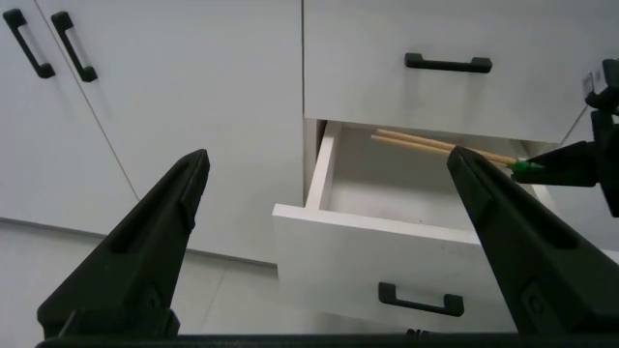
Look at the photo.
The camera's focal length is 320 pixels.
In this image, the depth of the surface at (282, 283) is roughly 0.448 metres.
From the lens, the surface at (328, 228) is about 0.348 metres away.
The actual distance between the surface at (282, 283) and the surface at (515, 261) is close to 0.390 metres.
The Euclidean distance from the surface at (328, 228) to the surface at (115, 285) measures 0.288 metres.
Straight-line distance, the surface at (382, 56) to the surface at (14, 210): 0.955 metres.
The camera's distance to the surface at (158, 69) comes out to 0.468 metres.
